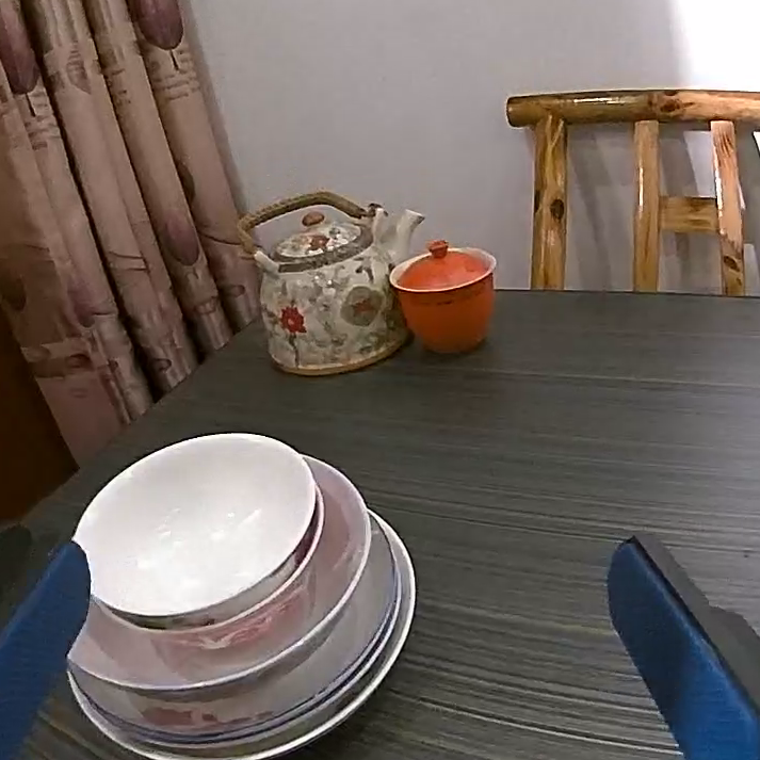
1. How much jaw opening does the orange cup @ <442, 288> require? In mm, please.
78 millimetres
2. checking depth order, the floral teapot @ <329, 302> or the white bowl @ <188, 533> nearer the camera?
The white bowl
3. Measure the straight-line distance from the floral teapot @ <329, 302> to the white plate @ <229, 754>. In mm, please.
372 millimetres
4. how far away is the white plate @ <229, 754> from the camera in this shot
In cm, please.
23.3 centimetres
